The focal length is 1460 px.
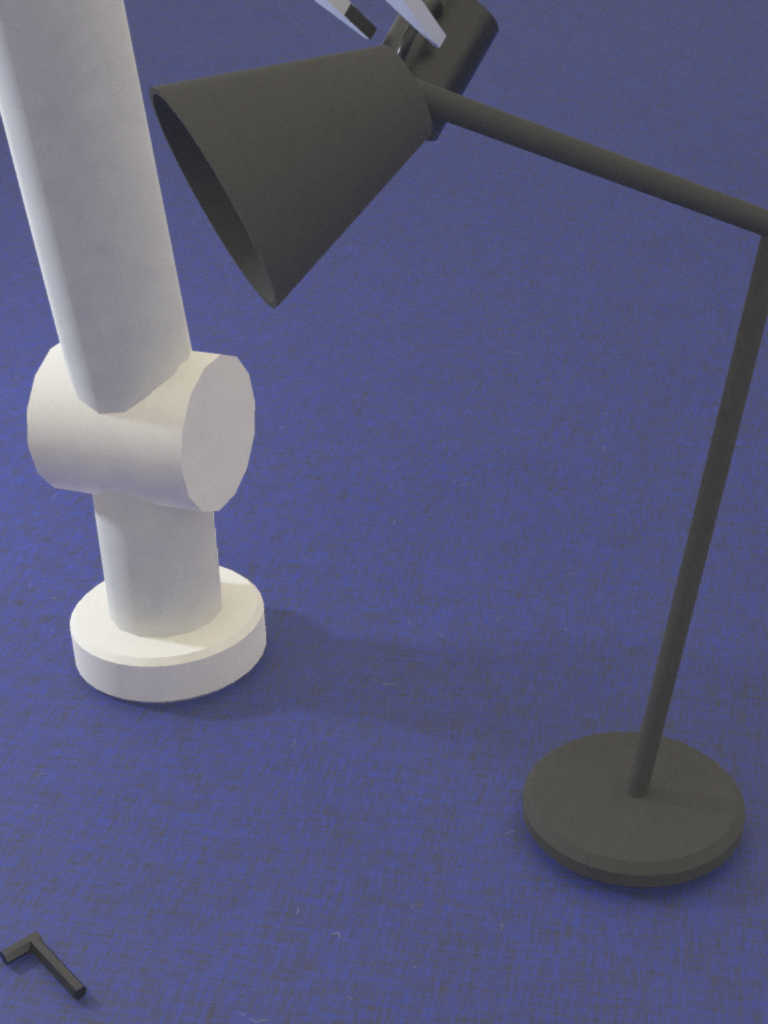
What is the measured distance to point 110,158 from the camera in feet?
2.549

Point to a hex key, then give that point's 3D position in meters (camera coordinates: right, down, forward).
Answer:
(47, 960), at (-0.170, 0.226, 0.737)

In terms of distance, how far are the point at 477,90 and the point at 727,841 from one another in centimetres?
189.6

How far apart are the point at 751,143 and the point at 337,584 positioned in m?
1.317

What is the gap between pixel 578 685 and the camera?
0.943 meters

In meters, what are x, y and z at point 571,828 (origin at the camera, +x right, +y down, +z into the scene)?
(0.102, 0.172, 0.795)

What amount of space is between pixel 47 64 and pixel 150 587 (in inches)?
13.10

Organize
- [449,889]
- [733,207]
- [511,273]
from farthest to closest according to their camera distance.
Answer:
[511,273], [449,889], [733,207]

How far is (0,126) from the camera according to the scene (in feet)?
7.710

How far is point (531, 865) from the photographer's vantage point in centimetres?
79.6

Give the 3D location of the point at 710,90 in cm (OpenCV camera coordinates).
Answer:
(53.6, -69.2, 240.5)

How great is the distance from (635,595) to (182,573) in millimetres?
325

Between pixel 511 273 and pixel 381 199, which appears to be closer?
pixel 511 273

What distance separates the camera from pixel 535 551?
109.6 cm

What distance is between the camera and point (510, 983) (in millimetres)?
723

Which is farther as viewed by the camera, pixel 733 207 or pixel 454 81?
pixel 454 81

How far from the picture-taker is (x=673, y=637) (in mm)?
773

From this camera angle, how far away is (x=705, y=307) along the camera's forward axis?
153.2 centimetres
